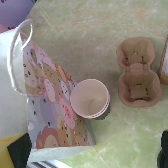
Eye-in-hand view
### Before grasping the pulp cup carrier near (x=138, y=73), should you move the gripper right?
Yes

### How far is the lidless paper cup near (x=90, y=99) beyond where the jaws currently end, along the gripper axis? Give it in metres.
~0.275 m

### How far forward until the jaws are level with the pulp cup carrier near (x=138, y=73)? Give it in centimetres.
~28.1 cm

